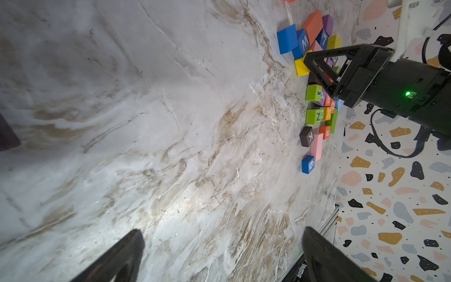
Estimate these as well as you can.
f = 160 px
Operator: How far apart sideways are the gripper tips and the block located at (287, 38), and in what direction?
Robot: right 3.7 inches
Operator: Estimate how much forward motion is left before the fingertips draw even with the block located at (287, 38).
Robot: 8.3 inches
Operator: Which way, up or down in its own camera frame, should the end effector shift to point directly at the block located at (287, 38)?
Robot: up
